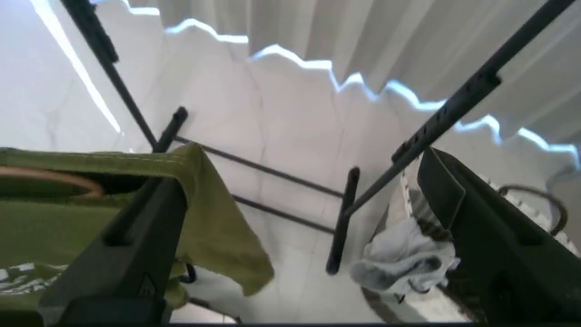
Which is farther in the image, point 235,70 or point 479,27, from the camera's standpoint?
point 235,70

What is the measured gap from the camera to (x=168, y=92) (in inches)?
47.72

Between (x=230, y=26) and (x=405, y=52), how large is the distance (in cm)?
76.5

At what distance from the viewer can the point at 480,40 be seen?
1023 millimetres

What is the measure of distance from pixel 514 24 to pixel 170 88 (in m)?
1.262

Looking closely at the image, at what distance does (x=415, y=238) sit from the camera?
58.0cm

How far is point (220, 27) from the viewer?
1.339 meters

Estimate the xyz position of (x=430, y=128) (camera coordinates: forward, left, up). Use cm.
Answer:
(54.0, -26.1, 6.4)

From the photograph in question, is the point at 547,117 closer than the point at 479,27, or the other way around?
the point at 479,27

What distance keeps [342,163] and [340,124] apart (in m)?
0.184

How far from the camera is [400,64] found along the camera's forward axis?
46.68 inches

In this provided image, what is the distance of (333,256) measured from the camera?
39.01 inches

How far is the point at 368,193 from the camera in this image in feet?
2.700

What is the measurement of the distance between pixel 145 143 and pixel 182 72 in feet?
1.194

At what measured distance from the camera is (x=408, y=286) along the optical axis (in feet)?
1.800

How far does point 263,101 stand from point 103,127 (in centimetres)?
62.5

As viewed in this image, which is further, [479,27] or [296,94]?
[296,94]

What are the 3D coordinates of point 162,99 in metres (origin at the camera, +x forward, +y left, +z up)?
(1.193, 0.515, 0.260)

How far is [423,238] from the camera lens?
1.873 feet

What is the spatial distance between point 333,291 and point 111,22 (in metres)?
1.471

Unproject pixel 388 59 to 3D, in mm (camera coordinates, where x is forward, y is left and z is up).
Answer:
(1176, -397, 416)
